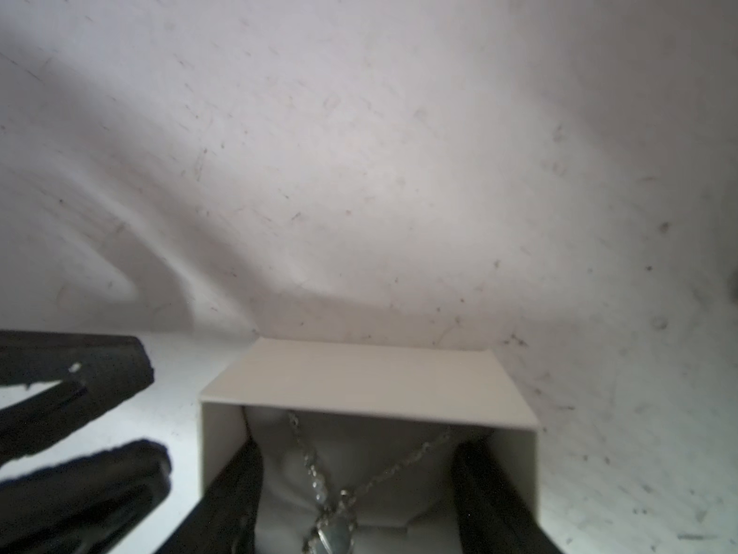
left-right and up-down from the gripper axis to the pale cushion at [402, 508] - 1.2 cm to the right / 0.9 cm down
